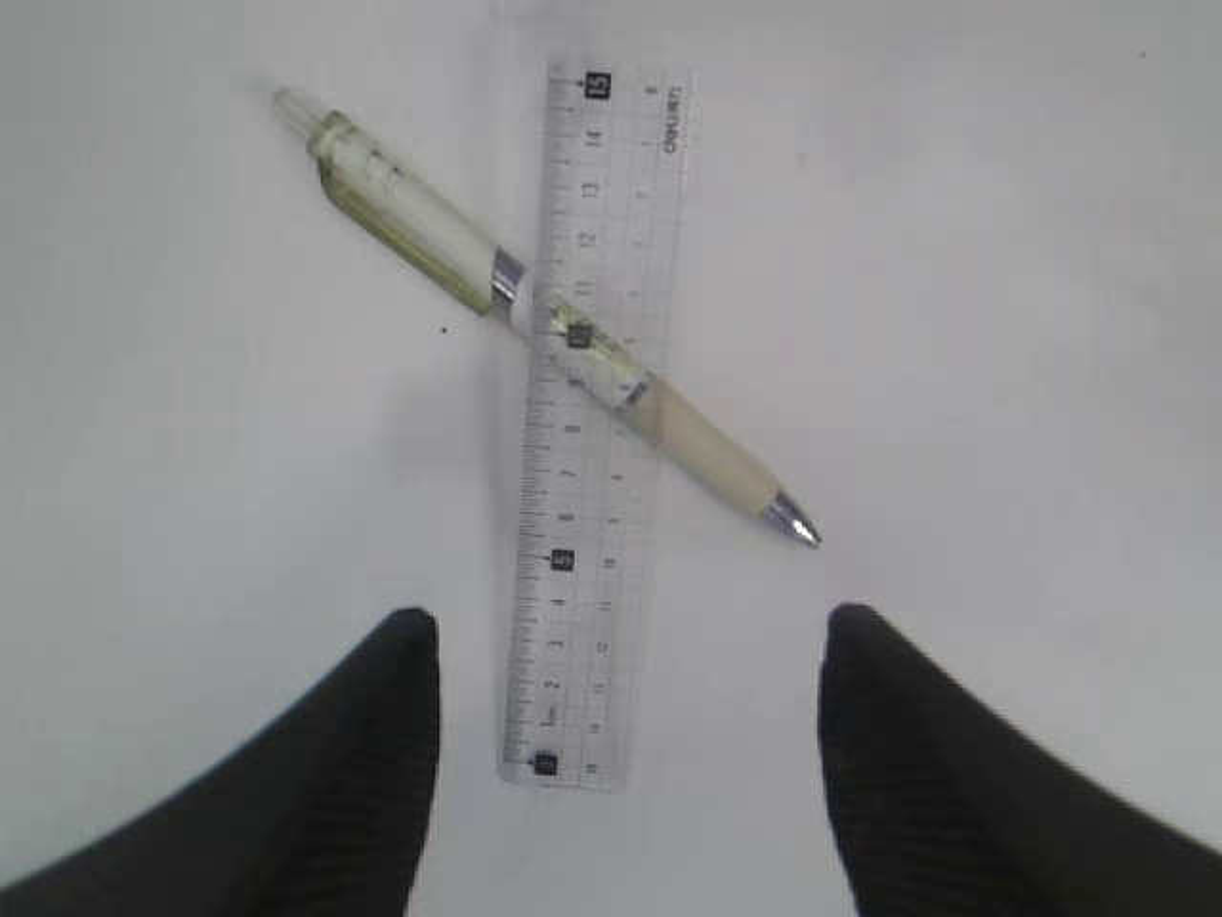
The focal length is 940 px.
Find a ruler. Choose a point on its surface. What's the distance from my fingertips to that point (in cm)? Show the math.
Where the fingertips would meet: at (629, 675), depth ≈ 12.0 cm
Ruler: at (617, 119), depth ≈ 20.3 cm
Forward = object depth - fingertip depth = 20.3 - 12.0 = 8.3 cm
Right of the fingertips ≈ -0.1 cm
Down from the fingertips ≈ -9.8 cm
Total distance = √(forward² + right² + down²) = √(8.3² + (-0.1)² + (-9.8)²) = 12.8 cm
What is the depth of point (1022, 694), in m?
0.23
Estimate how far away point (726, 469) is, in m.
0.21
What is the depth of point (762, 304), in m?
0.21
